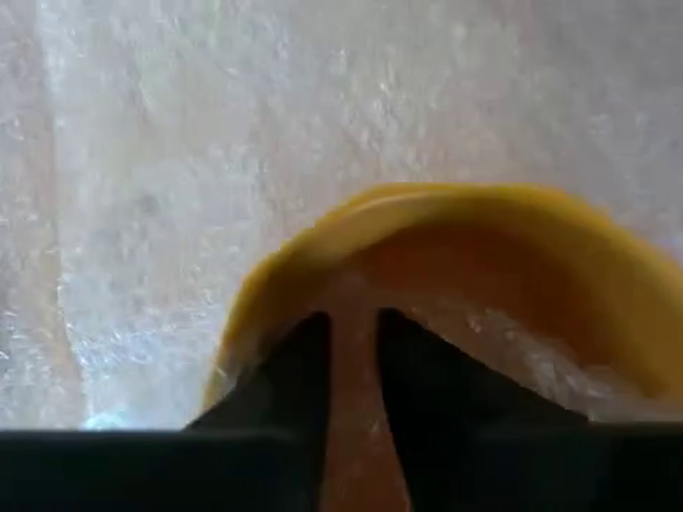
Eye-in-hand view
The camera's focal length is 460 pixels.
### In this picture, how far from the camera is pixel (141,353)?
18.8 centimeters

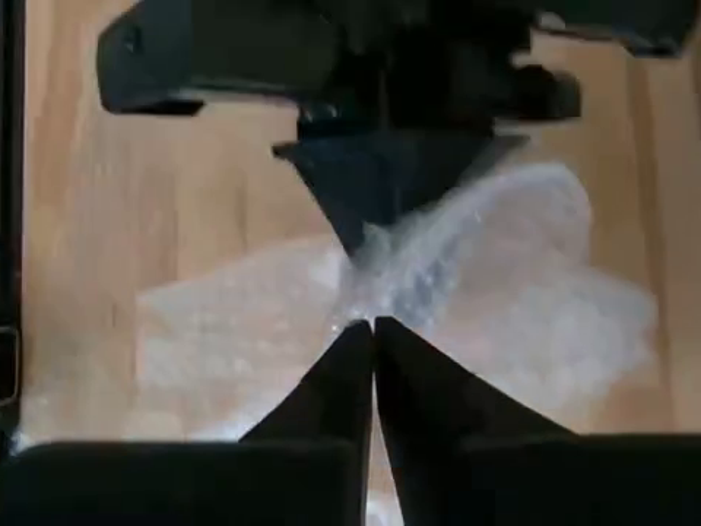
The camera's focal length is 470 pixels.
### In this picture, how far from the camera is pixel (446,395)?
7.0 centimeters

